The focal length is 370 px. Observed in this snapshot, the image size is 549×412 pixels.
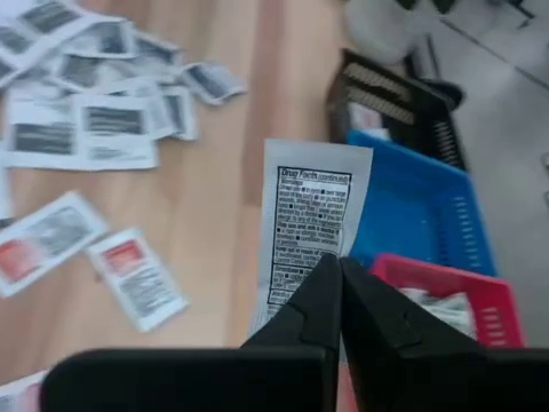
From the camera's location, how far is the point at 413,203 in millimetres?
385

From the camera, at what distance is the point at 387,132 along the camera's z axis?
42.2cm

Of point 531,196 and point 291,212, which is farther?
point 531,196

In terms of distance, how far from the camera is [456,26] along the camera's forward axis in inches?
121.17

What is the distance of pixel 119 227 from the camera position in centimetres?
24.8

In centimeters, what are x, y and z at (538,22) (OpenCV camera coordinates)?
(308.1, -214.8, 409.5)

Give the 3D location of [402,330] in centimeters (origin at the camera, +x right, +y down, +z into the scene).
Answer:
(2.2, 2.2, 6.3)

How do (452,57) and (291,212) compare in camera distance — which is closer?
(291,212)

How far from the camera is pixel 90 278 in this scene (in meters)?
0.228

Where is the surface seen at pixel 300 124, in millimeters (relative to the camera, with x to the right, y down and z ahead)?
(26, -81, 368)

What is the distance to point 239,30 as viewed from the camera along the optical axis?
0.388m

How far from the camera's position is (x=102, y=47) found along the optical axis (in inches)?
11.73

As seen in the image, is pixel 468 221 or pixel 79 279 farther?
pixel 468 221

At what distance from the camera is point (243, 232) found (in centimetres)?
28.7

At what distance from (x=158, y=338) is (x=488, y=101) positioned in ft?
10.437

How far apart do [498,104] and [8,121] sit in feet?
10.802

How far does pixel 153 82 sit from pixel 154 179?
0.276 feet

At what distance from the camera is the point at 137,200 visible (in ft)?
0.858

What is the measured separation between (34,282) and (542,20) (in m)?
5.615

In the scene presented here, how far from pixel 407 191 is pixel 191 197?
0.725ft

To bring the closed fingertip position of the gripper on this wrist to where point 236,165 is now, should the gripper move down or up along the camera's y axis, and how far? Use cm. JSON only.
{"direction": "up", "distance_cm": 5.2}

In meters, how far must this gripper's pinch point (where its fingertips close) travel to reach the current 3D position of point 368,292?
0.028

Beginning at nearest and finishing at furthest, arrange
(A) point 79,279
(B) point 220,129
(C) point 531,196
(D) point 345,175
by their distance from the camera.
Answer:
(D) point 345,175, (A) point 79,279, (B) point 220,129, (C) point 531,196

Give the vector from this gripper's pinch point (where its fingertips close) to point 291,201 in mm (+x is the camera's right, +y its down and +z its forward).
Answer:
(-14, -20, 8)

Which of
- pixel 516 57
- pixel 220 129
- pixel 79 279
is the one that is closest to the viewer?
pixel 79 279

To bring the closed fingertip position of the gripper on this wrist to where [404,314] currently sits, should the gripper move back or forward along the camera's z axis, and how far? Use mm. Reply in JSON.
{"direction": "back", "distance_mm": 39}

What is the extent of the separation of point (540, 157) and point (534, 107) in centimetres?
66.9
